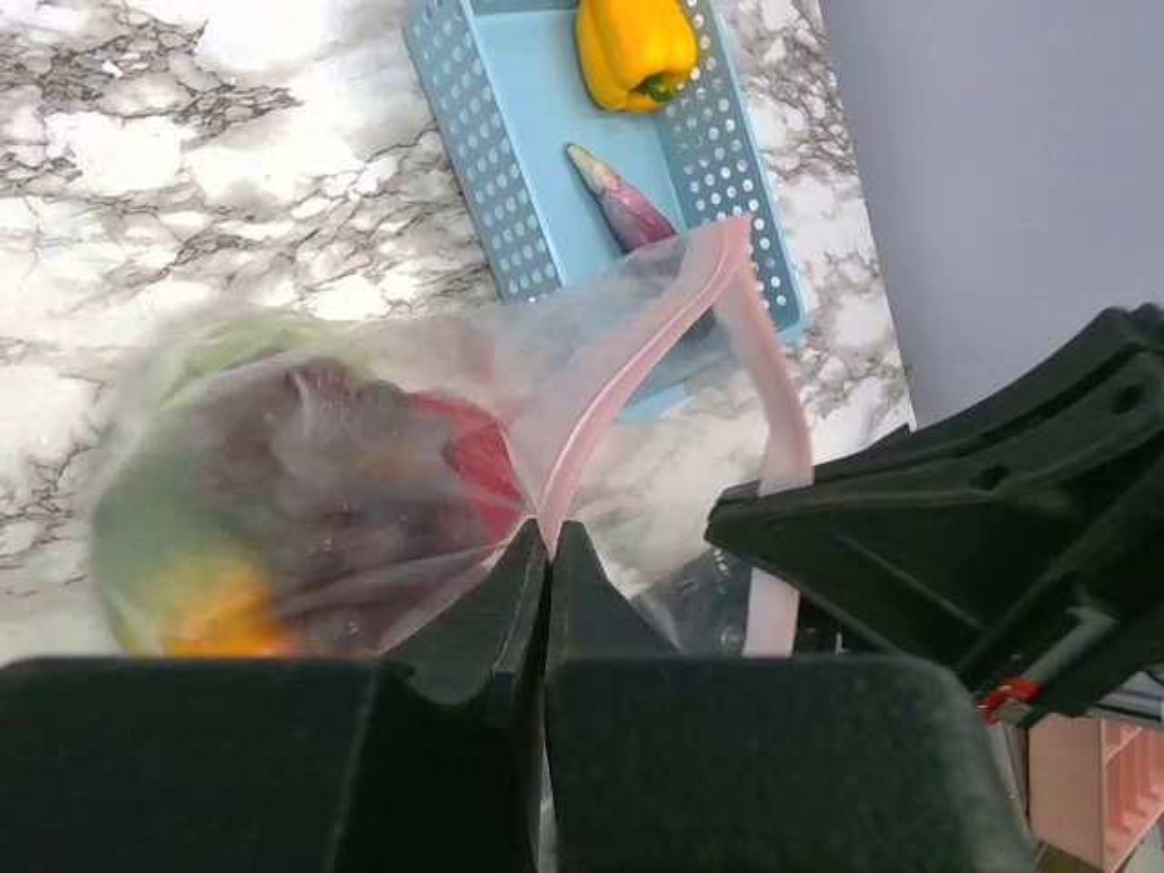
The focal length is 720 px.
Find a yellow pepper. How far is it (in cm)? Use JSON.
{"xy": [635, 48], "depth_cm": 47.9}
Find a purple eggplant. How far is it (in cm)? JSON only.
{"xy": [628, 202], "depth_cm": 51.3}
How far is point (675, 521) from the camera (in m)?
0.573
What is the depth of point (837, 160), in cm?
72.2
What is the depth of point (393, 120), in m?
0.443
